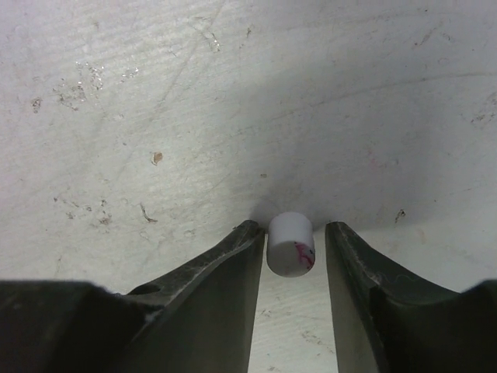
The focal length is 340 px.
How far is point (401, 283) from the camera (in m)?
0.08
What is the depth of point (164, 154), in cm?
13.4
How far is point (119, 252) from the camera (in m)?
0.16
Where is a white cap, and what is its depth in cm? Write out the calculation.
Pixel: (291, 252)
Edges: (290, 212), (290, 277)
Size in pixels = 277 - 212 = 65 px
Actual size ~ 2.7 cm
Distance from the camera = focal length * actual size / size in pixels = 340 * 2.7 / 65 = 14.1 cm
